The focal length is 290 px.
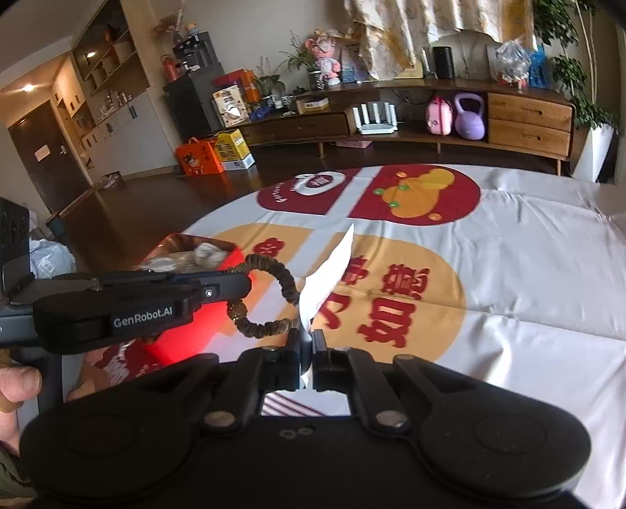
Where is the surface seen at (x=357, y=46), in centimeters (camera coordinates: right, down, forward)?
(32.4, -141.3, 145.3)

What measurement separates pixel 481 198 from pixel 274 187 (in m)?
0.43

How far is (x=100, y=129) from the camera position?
9.706 feet

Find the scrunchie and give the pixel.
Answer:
(270,302)

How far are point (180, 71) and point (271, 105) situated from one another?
0.97 m

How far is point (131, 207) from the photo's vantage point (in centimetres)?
245.5

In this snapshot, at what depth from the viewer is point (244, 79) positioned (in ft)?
6.46

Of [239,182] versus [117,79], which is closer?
[239,182]

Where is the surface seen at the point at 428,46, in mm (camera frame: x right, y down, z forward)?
(701, -1273, 1215)

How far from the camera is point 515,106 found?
3.396 feet

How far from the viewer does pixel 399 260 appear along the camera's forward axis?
0.38 m

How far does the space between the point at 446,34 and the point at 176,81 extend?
2061 mm

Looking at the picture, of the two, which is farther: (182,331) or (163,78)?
(163,78)

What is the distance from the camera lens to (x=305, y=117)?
1735 mm

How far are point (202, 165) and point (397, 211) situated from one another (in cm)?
225.2

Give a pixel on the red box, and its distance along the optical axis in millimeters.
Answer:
[231, 251], 404 millimeters

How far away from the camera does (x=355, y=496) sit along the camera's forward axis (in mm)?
36

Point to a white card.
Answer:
(329, 270)

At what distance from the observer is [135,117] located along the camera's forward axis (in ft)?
8.11

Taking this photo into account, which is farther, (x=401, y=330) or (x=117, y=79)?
(x=117, y=79)
